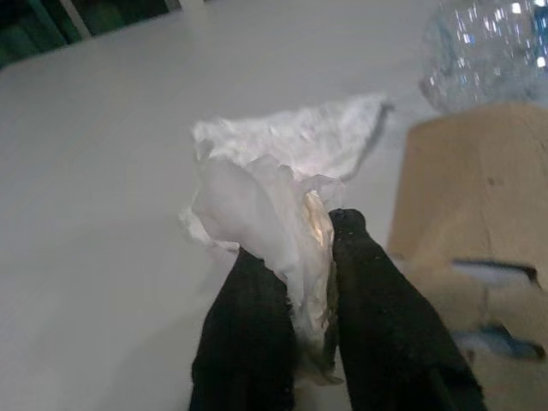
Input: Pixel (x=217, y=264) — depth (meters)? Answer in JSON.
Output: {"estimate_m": 0.140}
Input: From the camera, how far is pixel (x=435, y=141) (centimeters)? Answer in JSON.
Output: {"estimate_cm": 15.5}
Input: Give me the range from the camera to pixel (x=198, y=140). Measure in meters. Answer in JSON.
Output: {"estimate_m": 0.222}
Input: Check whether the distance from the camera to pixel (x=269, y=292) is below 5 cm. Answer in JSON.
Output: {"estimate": false}
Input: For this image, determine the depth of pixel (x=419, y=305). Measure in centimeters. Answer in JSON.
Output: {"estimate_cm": 6.4}
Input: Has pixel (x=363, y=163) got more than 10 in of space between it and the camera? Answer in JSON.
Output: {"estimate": false}
